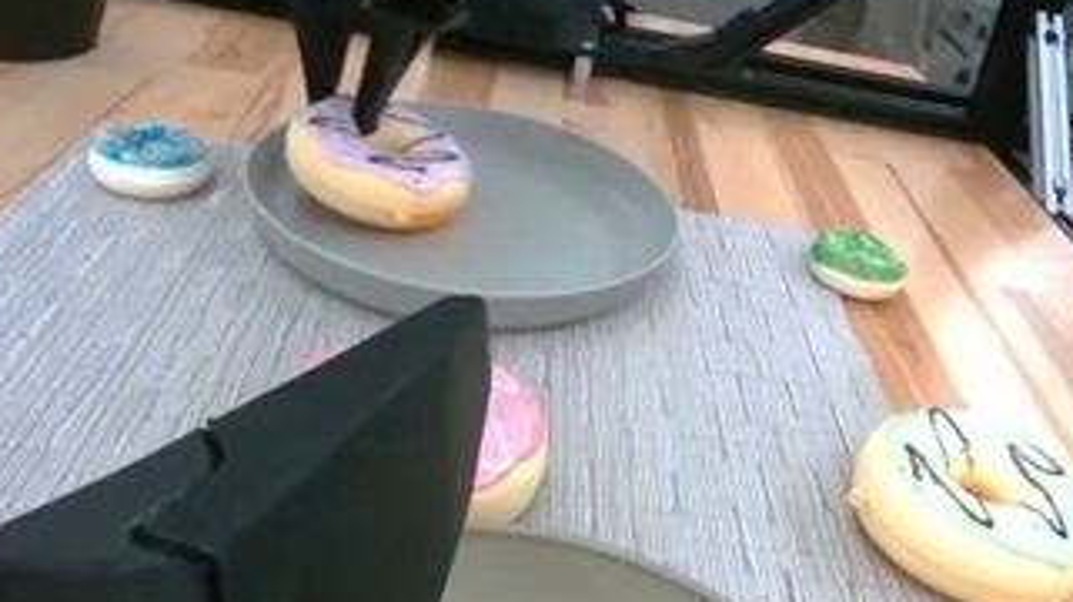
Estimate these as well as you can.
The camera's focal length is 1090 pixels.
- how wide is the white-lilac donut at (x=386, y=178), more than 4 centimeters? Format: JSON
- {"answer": true}
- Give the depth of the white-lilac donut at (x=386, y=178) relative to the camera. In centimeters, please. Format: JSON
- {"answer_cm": 46}
